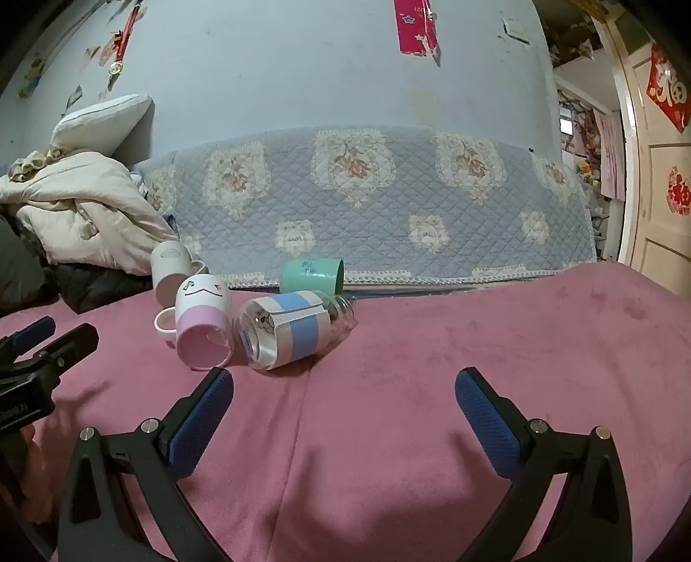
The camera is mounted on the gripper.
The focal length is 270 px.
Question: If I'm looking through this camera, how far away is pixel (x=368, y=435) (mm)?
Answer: Approximately 181 mm.

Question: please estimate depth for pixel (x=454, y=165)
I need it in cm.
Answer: Its depth is about 54.4 cm.

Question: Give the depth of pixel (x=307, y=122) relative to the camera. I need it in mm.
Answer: Its depth is about 610 mm.

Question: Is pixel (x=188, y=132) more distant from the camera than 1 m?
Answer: nope

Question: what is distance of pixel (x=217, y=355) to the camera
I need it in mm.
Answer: The depth is 254 mm.

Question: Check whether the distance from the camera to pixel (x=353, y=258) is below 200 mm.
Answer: nope

